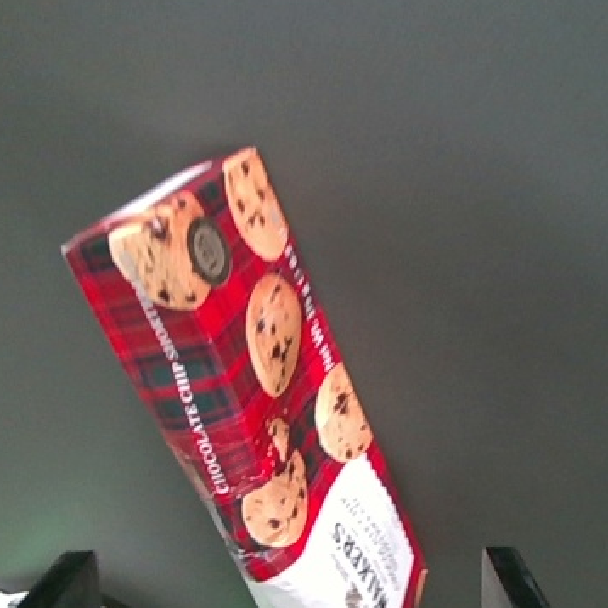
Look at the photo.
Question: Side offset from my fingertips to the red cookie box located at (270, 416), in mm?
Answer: left by 12 millimeters

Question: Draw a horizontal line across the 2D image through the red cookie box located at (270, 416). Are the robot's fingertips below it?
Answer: yes

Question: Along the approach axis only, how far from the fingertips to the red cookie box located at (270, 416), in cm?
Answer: 9.2 centimeters

